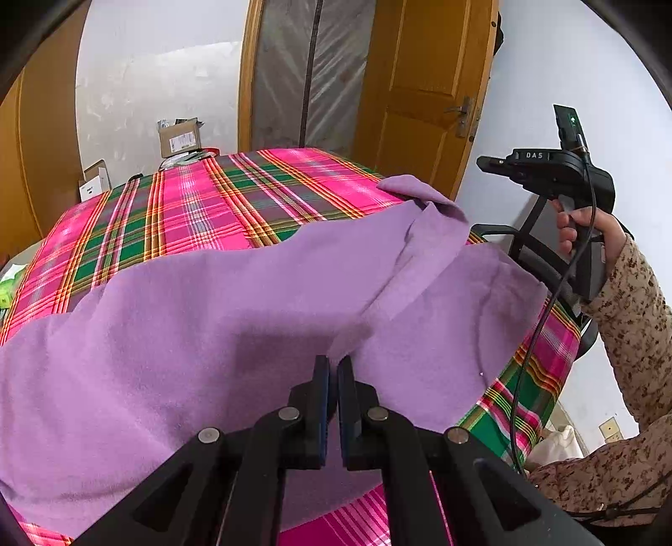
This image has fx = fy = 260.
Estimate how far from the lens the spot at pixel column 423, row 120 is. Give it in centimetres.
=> Roughly 95.4 cm from the viewpoint.
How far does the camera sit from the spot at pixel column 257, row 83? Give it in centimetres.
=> About 112.1 cm.
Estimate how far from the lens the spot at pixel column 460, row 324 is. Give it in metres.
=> The camera is 0.211 m from the spot at pixel column 460, row 324.
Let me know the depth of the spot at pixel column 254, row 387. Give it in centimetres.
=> About 14.4 cm from the camera.
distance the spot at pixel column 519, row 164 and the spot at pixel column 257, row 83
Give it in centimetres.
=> 160.8 cm or so.
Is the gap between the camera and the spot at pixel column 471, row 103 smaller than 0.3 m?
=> no
